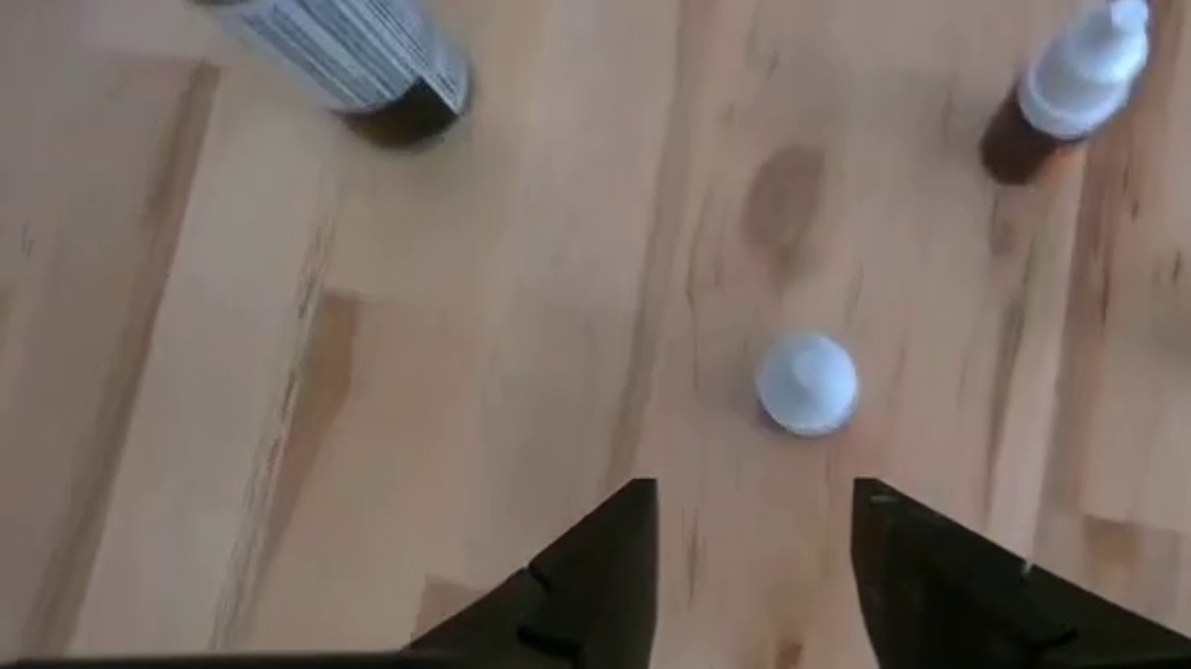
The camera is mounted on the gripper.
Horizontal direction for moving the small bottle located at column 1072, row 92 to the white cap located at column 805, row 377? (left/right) Left.
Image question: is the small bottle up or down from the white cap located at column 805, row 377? Up.
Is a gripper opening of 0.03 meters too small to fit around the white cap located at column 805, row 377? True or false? False.
